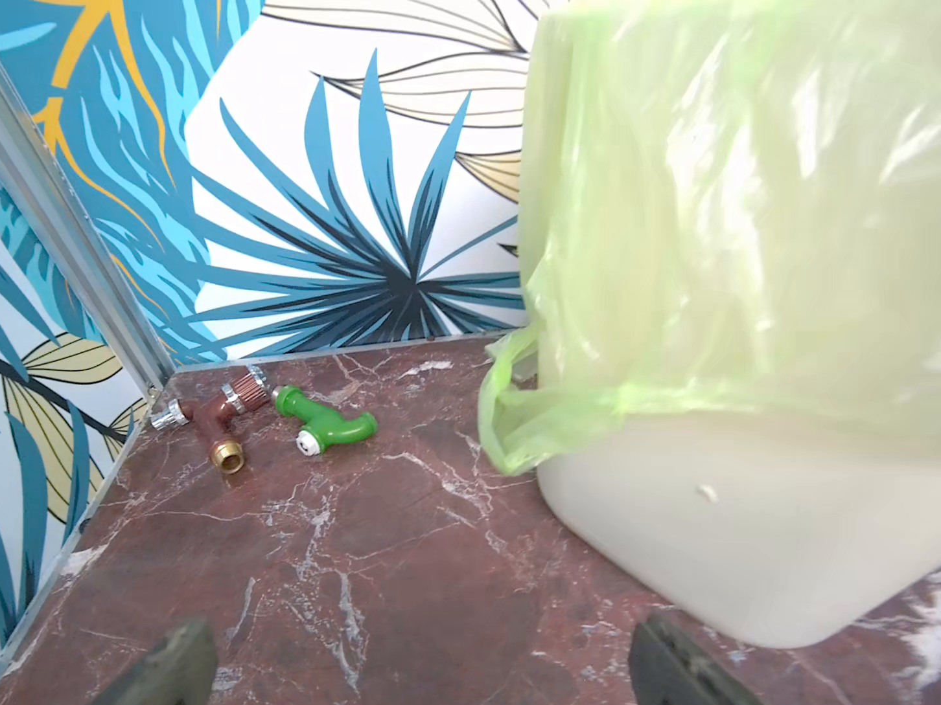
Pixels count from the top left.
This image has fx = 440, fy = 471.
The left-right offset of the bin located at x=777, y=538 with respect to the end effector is 14.7 cm right.
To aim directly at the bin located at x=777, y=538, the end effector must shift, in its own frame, down.
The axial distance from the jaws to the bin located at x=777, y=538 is 7.1 cm.
